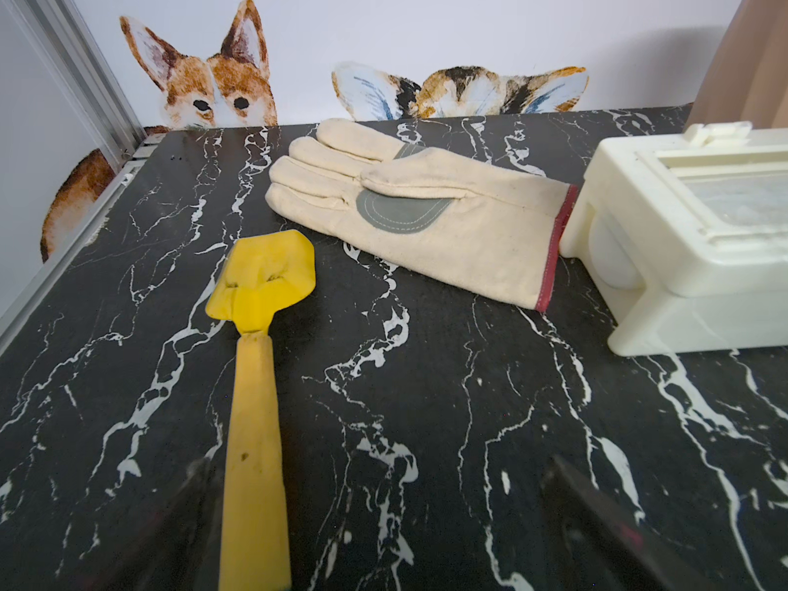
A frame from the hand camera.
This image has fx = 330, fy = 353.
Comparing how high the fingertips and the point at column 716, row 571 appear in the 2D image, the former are higher.
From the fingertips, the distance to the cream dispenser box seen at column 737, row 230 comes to 16.6 cm.
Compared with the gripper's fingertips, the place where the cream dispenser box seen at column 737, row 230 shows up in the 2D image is higher.
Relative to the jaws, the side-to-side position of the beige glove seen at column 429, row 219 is 3.7 cm to the right.
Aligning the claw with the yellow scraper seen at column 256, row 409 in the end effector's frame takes 5.5 cm to the left and 2.2 cm down.
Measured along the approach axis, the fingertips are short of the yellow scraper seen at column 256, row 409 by 4.6 cm.
